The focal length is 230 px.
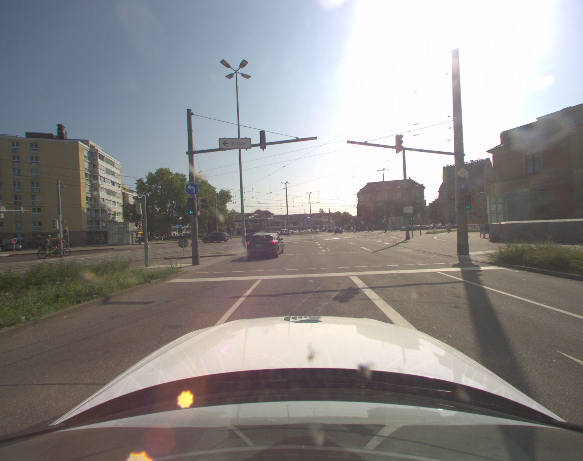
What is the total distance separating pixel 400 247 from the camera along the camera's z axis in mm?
17899

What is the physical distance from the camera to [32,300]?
470cm

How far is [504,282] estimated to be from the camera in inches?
238

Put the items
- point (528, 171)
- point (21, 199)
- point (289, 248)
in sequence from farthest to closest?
1. point (21, 199)
2. point (528, 171)
3. point (289, 248)

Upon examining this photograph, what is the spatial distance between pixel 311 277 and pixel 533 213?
82.4ft

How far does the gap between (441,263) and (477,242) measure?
10.3m

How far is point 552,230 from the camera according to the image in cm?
1368

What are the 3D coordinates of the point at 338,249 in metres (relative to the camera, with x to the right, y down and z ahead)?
(3.77, 1.45, 17.88)

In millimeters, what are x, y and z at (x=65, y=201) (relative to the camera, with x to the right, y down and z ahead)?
(-48790, -6085, 51265)

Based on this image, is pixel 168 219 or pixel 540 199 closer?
pixel 540 199

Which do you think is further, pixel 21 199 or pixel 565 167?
pixel 21 199

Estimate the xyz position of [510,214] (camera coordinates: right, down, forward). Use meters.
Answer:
(21.50, -1.54, 21.59)

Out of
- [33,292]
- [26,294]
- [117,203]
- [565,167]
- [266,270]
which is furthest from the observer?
[117,203]

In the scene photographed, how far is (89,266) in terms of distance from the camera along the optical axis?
23.8 ft

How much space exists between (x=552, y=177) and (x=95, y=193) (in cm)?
8317

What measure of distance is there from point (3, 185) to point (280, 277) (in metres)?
72.2

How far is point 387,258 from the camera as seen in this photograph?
11613mm

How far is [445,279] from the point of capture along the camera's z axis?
21.8 feet

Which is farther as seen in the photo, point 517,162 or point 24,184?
point 24,184

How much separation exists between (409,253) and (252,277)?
401 inches

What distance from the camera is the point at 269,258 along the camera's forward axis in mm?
12837

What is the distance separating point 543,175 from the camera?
25505mm

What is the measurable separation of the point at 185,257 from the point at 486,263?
15.8 meters
